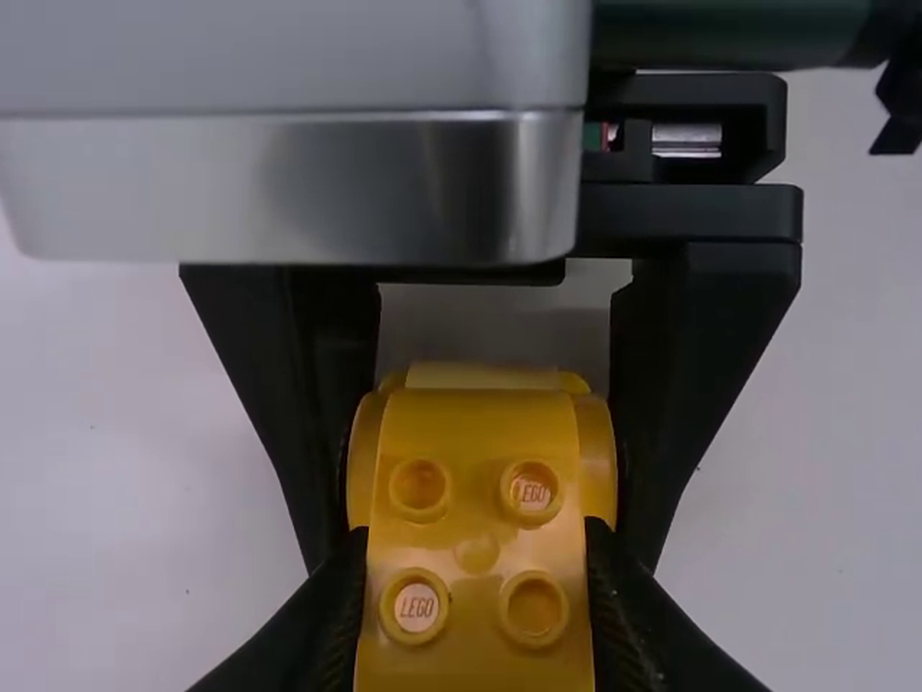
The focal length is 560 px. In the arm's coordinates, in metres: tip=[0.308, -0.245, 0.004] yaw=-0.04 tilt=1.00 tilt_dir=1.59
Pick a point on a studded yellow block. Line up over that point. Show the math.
Studded yellow block: at (476, 541)
Spot straight below the gripper: (476, 555)
Offset right in the picture ≈ 0.001 m
Offset up in the picture ≈ 0.000 m
Picture right, in the arm's axes = (cos(yaw), sin(yaw)) = (cos(-0.04), sin(-0.04)) = (0.999, -0.040)
Picture up, in the arm's axes = (-sin(yaw), cos(yaw)) = (0.040, 0.999)
Move = offset right · picture right + offset up · picture up = 0.001 · (0.999, -0.040) + 0.000 · (0.040, 0.999) = (0.001, 0.000) m
Target = tip + move = (0.308, -0.245) + (0.001, 0.000) = (0.309, -0.245) m
Distance to move = √(0.001² + 0.000²) = 0.001 m
Already lined up (within 0.02 m)? 0.001 < 0.02, so yes
